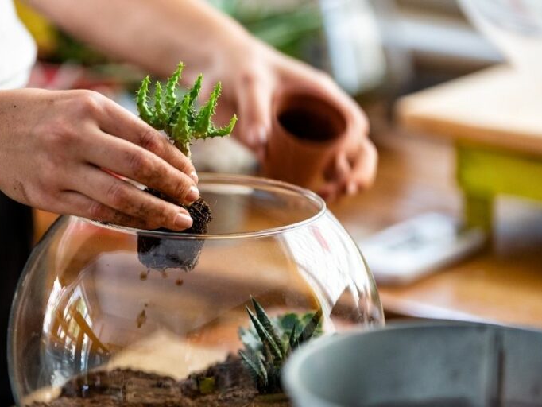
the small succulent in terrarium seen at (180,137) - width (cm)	6.3
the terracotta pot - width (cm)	7.6
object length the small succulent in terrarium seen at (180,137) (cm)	13.4
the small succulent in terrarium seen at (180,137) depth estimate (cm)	96.0
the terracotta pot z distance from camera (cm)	122.6
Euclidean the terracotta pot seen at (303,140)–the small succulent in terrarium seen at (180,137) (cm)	28.5
